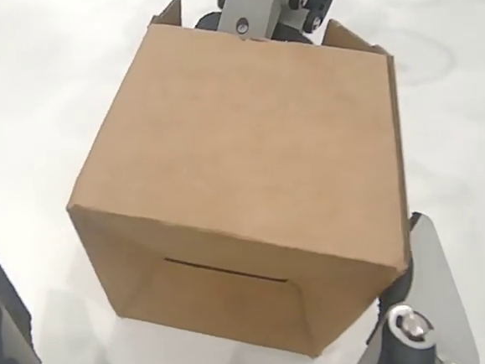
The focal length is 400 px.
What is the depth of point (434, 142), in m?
0.217
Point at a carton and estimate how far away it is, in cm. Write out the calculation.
Location: (246, 184)
Opposite edges: (95, 141), (407, 207)
Span in pixels = √((407 - 95)² + (207 - 141)²) = 319 px
True span ≈ 8.1 cm
Depth = focal length · true span / span in pixels = 400 · 8.1 / 319 = 10.2 cm
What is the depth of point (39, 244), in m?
0.182
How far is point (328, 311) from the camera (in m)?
0.114
